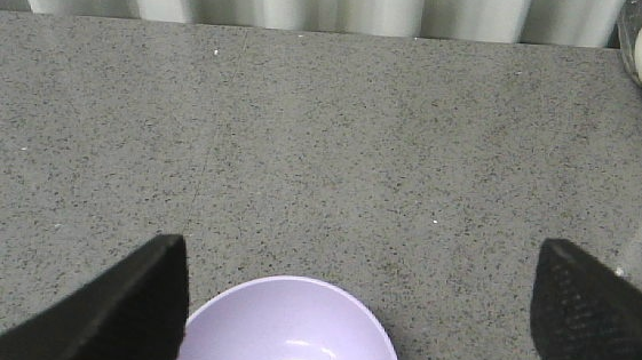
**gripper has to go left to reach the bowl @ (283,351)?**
yes

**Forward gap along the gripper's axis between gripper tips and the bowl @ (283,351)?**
188 mm

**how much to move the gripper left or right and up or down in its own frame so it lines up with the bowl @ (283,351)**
left: 50 mm, then down: 185 mm

